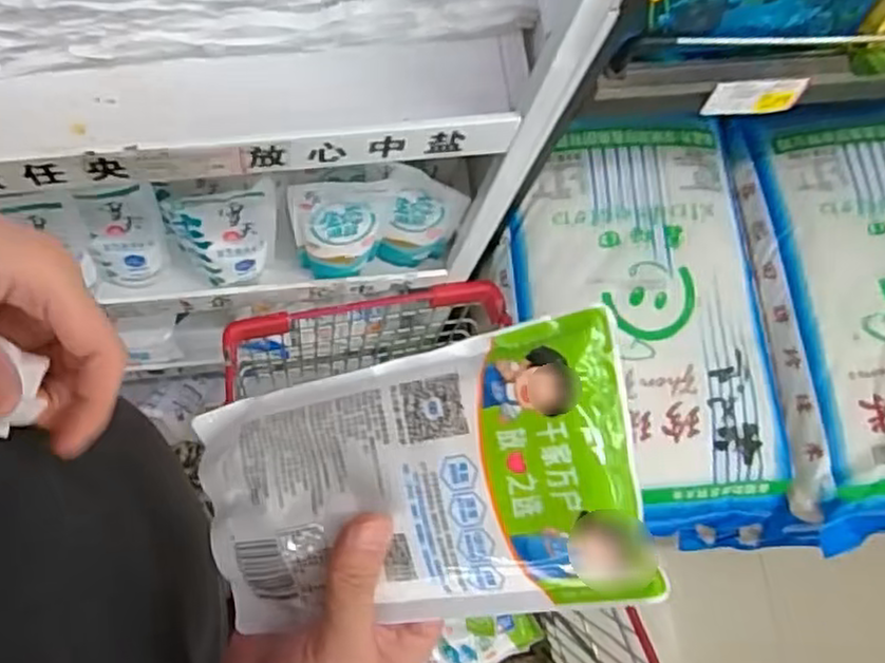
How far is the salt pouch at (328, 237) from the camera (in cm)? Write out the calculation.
Opposite edges: (334, 181), (334, 280)
Physical span ≈ 10.9 cm
Span in the image = 280 − 181 = 99 px
Focal length ≈ 750 px
Distance = focal length × physical span ÷ span in the image = 750 × 10.9 ÷ 99 = 82.6 cm
